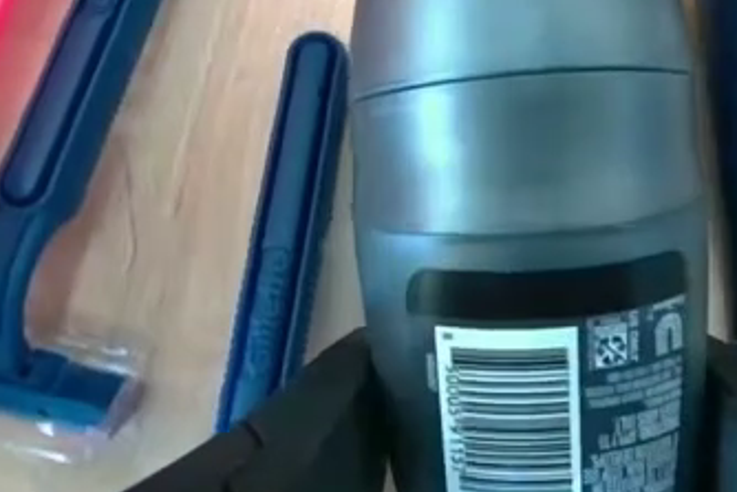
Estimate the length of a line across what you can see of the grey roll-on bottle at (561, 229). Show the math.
Actual size ≈ 4.0 cm
Edge pixels: (356, 229), (705, 229)
Size in pixels = 705 - 356 = 349 px
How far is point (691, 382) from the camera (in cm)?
8.3
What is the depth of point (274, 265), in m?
0.103
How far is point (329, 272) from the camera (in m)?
0.109
